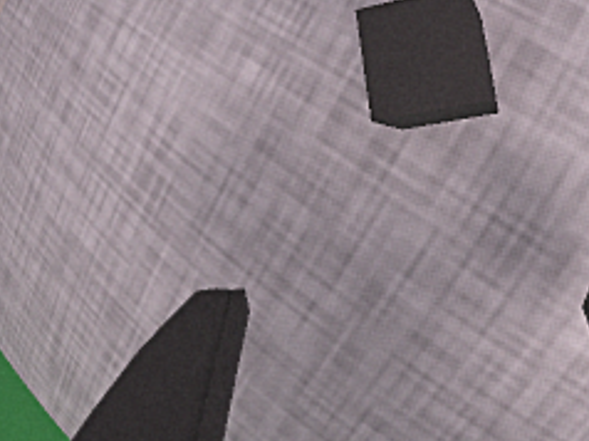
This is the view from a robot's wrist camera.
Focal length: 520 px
Q1. how far apart the cube at (x=426, y=60) and the spot at pixel (x=164, y=122)
Reply in plain English.
A1. 5.9 inches

Q2. Which would the camera see as farther away: the spot at pixel (x=439, y=125) or the spot at pixel (x=446, y=28)? Reply in plain English.
A2. The spot at pixel (x=439, y=125) sits farther back.

Q3. I'm wondering how far the spot at pixel (x=236, y=189) is from the spot at pixel (x=446, y=28). Reply in plain English.
A3. approx 4.9 inches

Q4. Please report the distance between the lens and the spot at pixel (x=545, y=427). Reply in plain English.
A4. The camera is 7.4 inches from the spot at pixel (x=545, y=427).

Q5. Please tell me the depth of the cube at (x=426, y=60) as seen from the camera. Reply in plain English.
A5. Somewhere near 6.2 inches.

Q6. I want to know how far the spot at pixel (x=236, y=189) is from the camera. Reply in plain English.
A6. Estimated at 9.5 inches.

